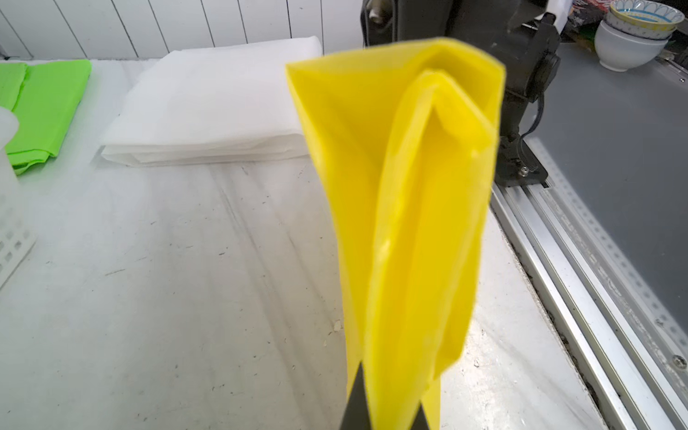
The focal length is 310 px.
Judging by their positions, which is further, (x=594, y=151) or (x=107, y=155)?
(x=594, y=151)

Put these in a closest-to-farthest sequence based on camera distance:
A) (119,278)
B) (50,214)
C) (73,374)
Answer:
(73,374), (119,278), (50,214)

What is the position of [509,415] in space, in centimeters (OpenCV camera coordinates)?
(12.0, 13.5, 22.1)

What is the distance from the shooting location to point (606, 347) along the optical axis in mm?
249

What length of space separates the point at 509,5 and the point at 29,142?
0.464 metres

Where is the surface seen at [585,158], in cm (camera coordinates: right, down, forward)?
(33.2, -7.3, 39.1)

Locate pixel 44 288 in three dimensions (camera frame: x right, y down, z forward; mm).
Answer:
(-236, 53, 277)

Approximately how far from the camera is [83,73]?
1.469 ft

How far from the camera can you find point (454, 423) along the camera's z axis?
219mm

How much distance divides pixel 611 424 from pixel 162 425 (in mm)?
315

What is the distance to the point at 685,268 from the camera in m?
0.292

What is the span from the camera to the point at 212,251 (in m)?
0.297

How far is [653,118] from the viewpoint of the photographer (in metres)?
0.461

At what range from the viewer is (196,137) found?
1.185 ft

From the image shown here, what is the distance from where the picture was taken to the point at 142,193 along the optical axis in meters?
0.337

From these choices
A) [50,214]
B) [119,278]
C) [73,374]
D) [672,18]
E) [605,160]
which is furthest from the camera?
[672,18]

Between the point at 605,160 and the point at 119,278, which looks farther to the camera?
the point at 605,160

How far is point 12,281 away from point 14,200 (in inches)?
2.42

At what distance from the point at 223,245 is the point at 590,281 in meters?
0.351

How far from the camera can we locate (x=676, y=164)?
1.282ft

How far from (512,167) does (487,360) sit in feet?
0.741

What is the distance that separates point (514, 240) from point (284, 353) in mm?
246

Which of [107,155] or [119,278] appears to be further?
[107,155]
